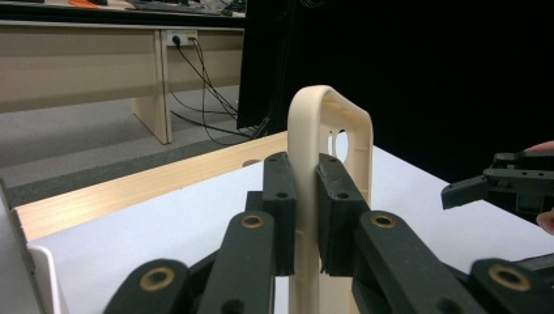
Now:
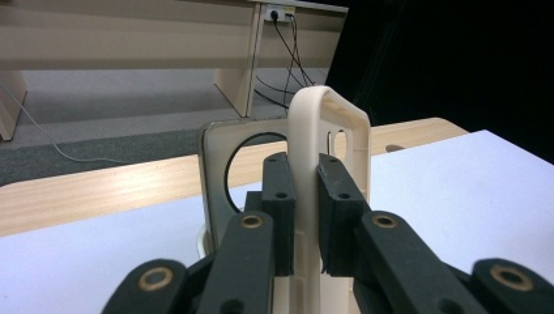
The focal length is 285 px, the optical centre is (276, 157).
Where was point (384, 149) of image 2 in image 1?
[241, 165]
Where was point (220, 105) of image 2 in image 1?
[139, 135]
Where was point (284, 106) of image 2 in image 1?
[207, 126]
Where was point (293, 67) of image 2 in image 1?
[205, 88]
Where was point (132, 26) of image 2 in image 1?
[12, 65]
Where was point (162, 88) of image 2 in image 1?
[73, 125]
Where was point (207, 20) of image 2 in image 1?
[102, 51]
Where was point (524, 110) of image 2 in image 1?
[401, 105]
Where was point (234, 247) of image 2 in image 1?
on the gripper
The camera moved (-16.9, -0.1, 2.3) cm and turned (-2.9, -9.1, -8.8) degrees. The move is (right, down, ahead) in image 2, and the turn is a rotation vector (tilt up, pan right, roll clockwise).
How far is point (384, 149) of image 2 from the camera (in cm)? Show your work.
Match in image 1: (241, 165)
Lens distortion: small
Corrected for the turn = (241, 165) rotated by (2.9, 9.1, 8.8) degrees = (287, 149)
Disparity in x = 287 - 384 = -97 px
Pixels from centre = 287 - 276 = 11 px
Depth = (focal length * move right - pixels from centre * move ahead) / disparity = (285 * (-16.9) - 11 * 2.3) / (-97) = (-4816.5 - 25.3) / (-97) = -4841.8 / (-97) = 49.9 cm
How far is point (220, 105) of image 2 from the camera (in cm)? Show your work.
Match in image 1: (139, 135)
Lens distortion: small
Corrected for the turn = (139, 135) rotated by (2.9, 9.1, 8.8) degrees = (196, 106)
Disparity in x = 196 - 220 = -24 px
Pixels from centre = 196 - 276 = -80 px
Depth = (focal length * move right - pixels from centre * move ahead) / disparity = (285 * (-16.9) - (-80) * 2.3) / (-24) = (-4816.5 - (-184)) / (-24) = -4632.5 / (-24) = 193.0 cm
